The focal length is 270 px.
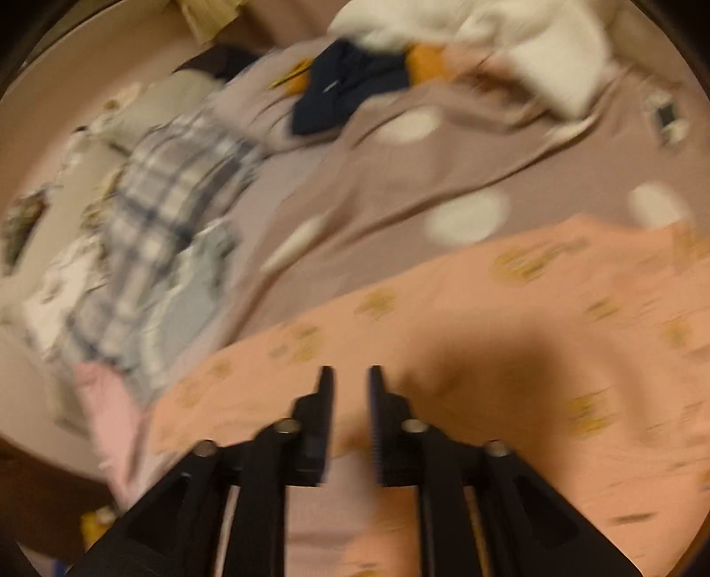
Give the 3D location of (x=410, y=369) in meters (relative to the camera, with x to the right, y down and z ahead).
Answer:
(0.033, 0.038, 0.158)

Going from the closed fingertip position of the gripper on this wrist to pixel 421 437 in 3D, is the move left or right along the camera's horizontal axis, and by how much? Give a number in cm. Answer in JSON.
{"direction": "right", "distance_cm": 1.9}

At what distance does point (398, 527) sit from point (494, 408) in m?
0.08

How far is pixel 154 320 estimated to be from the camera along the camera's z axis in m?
0.36

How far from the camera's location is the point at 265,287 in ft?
0.87

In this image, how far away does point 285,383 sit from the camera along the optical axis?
202mm

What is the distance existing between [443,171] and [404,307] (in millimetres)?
141

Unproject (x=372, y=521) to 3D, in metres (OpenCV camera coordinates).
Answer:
(0.010, 0.119, 0.116)

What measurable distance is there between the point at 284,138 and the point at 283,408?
19.57 inches

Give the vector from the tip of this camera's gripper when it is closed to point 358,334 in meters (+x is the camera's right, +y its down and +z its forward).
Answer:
(0.002, -0.016, 0.064)

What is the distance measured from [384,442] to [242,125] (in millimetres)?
628

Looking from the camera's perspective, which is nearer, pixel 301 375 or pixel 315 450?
pixel 315 450

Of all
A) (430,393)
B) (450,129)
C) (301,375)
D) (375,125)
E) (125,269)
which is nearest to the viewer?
(430,393)

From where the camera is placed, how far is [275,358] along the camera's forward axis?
0.22m

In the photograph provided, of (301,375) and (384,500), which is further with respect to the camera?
(301,375)

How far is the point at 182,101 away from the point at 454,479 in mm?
1015

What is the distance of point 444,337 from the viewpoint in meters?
0.16

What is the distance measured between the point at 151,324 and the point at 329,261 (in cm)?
33.8

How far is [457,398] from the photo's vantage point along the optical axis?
13.2 cm

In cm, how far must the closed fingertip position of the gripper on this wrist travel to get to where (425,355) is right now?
5.1

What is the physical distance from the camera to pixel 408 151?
23.2cm

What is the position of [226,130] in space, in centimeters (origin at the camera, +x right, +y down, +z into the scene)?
(-29.1, -39.9, 48.4)

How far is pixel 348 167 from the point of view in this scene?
0.26 meters

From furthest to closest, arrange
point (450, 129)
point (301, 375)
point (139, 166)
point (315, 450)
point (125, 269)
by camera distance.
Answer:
point (139, 166) → point (125, 269) → point (450, 129) → point (301, 375) → point (315, 450)

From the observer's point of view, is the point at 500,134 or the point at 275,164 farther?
the point at 275,164

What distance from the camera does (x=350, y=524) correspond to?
12.4 cm

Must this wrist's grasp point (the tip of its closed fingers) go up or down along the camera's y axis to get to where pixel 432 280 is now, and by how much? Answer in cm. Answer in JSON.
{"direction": "up", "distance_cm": 5.3}
